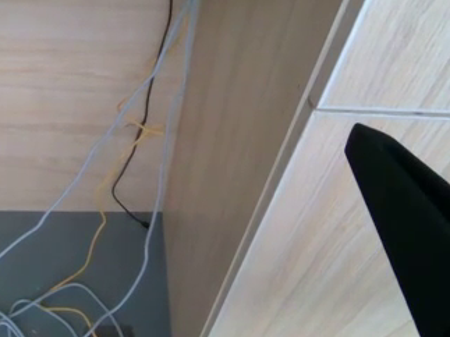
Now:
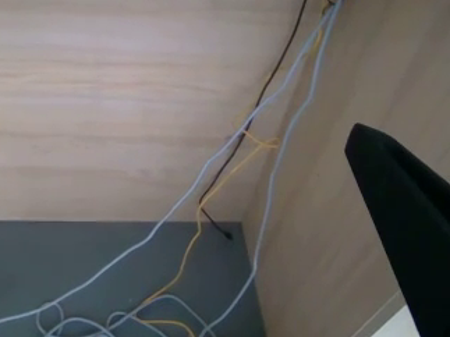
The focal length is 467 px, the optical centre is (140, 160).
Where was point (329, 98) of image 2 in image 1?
[200, 83]
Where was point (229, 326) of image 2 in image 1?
[127, 313]
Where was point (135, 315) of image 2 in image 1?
[39, 303]
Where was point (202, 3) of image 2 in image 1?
out of view
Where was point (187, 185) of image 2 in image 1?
[100, 175]
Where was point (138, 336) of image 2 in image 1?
[39, 323]
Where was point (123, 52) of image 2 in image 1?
[3, 37]
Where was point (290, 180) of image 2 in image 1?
[183, 168]
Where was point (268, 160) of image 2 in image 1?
[173, 150]
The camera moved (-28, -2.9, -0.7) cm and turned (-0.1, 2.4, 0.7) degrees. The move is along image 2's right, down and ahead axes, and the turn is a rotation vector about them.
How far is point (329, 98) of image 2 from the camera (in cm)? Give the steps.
Same point in image 1: (200, 83)
Lens distortion: small
Without the rotation = (200, 83) rotated by (0.1, -2.4, -0.7) degrees = (179, 82)
Disparity in x = 179 − 329 = -150 px
Pixels from centre = 179 − 140 = 39 px
Depth = (focal length × move right − pixels from centre × move ahead) / disparity = (467 × (-28) − 39 × (-0.7)) / (-150) = (-13076 − (-27.3)) / (-150) = -13048.7 / (-150) = 87.0 cm
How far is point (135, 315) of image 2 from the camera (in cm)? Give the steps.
Same point in image 1: (39, 303)
Lens distortion: small
Without the rotation = (39, 303) rotated by (0.1, -2.4, -0.7) degrees = (20, 305)
Disparity in x = 20 − 135 = -115 px
Pixels from centre = 20 − 140 = -120 px
Depth = (focal length × move right − pixels from centre × move ahead) / disparity = (467 × (-28) − (-120) × (-0.7)) / (-115) = (-13076 − 84) / (-115) = -13160 / (-115) = 114.4 cm
